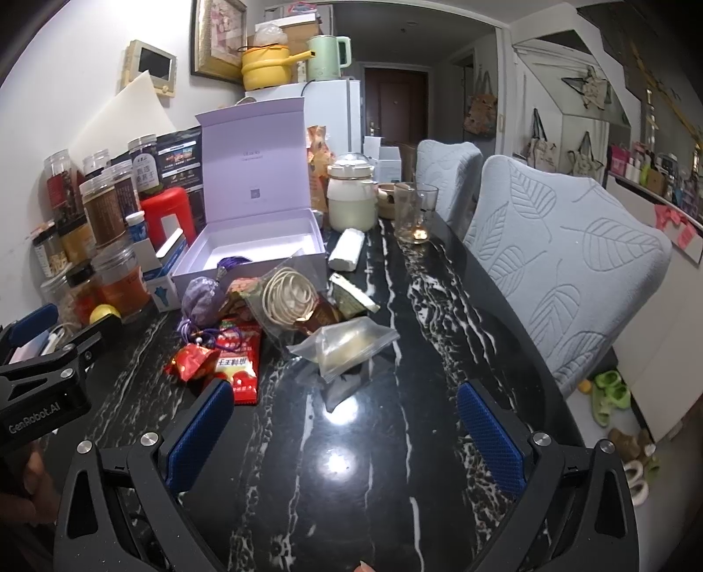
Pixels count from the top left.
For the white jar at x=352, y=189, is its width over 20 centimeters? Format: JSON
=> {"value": false}
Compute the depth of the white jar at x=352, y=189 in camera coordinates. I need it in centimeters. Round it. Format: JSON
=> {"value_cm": 48}
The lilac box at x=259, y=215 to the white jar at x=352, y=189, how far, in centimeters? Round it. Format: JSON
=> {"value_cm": 19}
